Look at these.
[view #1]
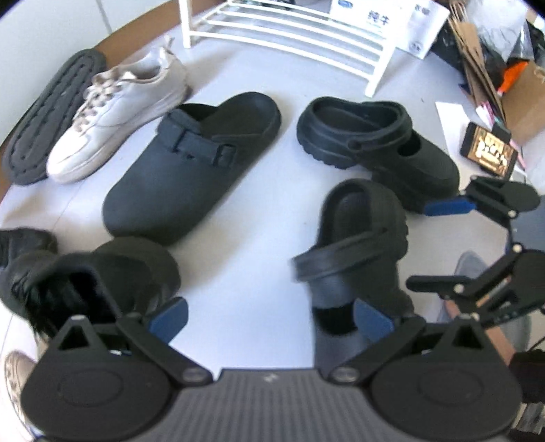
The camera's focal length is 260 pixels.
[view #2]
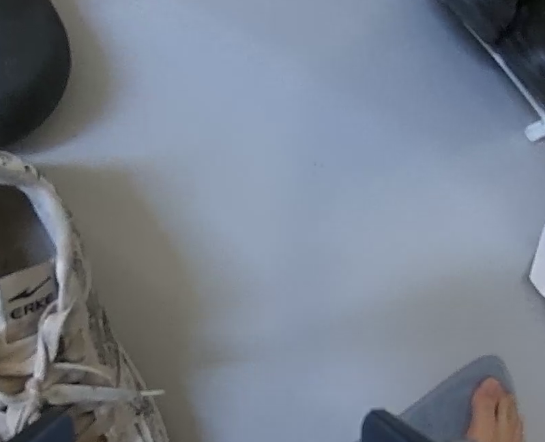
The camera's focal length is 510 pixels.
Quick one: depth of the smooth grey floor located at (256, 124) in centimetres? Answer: Depth: 43.8 cm.
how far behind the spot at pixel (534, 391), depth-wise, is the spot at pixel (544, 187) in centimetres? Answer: 9.3 cm more distance.
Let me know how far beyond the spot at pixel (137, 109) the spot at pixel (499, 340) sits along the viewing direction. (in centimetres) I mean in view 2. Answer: 12.1 cm.
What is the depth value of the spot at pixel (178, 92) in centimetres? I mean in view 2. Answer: Roughly 41.4 cm.
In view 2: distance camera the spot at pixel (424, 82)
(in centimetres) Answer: Its depth is about 55.5 cm.
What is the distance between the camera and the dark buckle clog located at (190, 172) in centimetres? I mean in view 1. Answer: It's about 27.8 cm away.
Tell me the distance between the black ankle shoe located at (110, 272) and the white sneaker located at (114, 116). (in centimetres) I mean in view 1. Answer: Somewhere around 25.3 cm.
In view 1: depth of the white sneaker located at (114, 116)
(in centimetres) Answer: About 30.6 cm from the camera.
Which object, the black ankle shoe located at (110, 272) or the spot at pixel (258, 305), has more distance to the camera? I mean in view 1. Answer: The farther one is the spot at pixel (258, 305).
